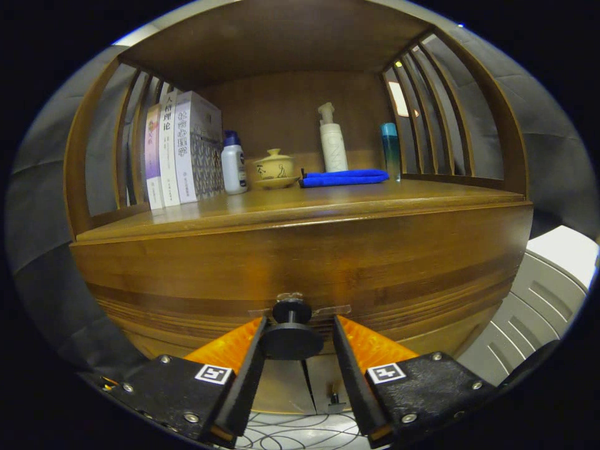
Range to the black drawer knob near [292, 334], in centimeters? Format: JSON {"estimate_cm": 11.1}
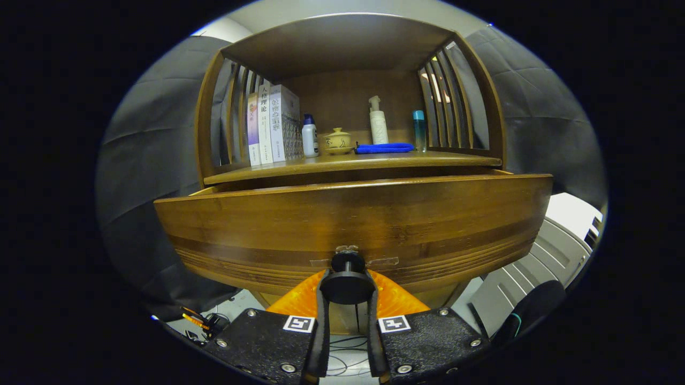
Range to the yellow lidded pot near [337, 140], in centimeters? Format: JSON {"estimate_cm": 50.3}
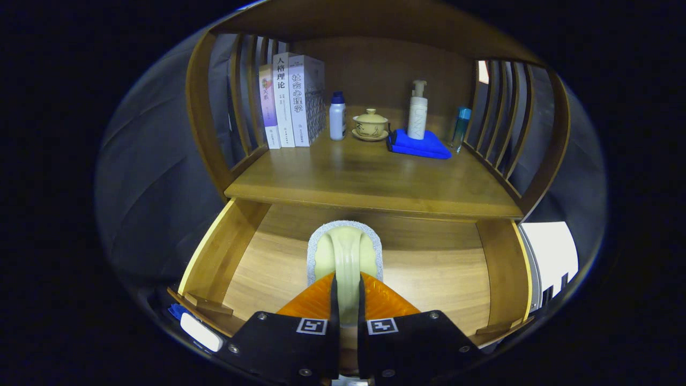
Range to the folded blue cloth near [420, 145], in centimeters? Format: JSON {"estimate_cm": 34.8}
